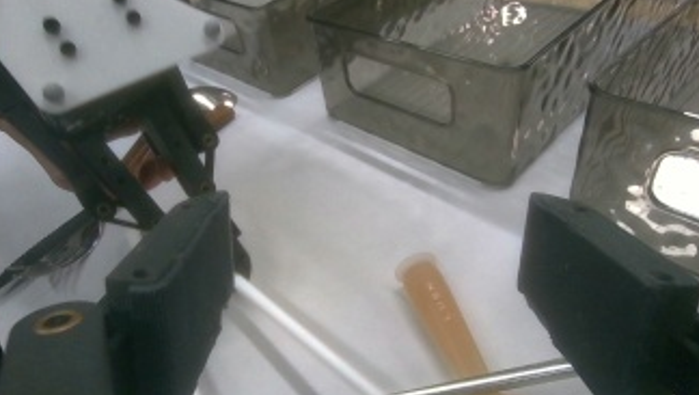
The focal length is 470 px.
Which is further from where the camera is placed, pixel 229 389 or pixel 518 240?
pixel 518 240

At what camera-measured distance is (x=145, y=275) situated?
0.067 metres

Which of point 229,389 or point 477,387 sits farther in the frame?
point 229,389

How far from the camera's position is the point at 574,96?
0.290m

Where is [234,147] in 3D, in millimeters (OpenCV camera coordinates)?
(-85, -36, 341)

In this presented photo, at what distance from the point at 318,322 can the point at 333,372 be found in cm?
2.6

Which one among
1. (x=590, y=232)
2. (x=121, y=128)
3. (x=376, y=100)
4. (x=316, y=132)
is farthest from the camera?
(x=316, y=132)

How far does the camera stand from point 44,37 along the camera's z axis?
13.7 centimetres

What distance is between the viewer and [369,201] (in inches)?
11.04

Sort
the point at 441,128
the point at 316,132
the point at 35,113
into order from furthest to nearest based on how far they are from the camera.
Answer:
the point at 316,132 → the point at 441,128 → the point at 35,113

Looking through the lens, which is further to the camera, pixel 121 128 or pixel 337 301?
pixel 337 301

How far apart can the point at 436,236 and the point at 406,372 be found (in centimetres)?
7.9

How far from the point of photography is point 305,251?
257mm

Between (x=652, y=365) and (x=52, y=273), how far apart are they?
0.965 ft

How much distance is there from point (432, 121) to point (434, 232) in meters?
0.067

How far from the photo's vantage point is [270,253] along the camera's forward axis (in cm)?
25.9

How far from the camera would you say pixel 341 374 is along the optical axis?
201 mm

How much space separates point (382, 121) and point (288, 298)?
137 millimetres

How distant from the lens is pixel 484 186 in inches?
10.92

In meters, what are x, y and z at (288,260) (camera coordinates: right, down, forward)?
(-0.033, 0.034, 0.254)

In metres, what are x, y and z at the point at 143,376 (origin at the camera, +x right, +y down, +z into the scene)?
(-0.030, 0.026, 0.067)

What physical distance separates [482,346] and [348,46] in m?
0.189

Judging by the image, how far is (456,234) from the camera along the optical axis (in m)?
0.253
